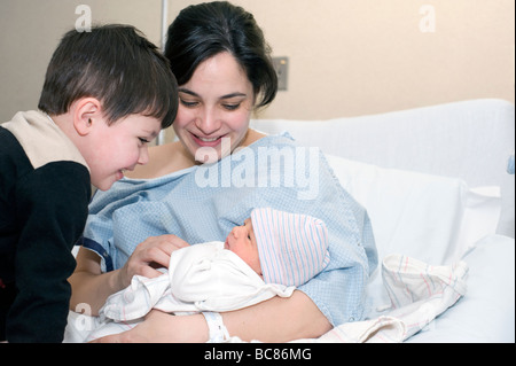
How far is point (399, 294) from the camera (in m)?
1.09
